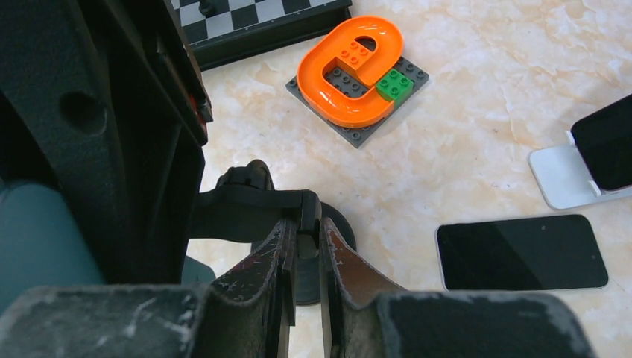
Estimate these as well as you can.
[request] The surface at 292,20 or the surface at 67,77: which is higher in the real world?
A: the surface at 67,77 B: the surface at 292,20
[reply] A: the surface at 67,77
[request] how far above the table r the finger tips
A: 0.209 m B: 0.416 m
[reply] A: 0.209 m
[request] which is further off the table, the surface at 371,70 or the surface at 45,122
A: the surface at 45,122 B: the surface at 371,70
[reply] A: the surface at 45,122
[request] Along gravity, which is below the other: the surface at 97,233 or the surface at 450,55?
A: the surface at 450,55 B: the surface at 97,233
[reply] A: the surface at 450,55
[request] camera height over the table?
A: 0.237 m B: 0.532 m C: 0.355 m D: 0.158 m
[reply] C: 0.355 m
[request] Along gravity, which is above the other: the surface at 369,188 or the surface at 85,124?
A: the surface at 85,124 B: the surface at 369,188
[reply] A: the surface at 85,124
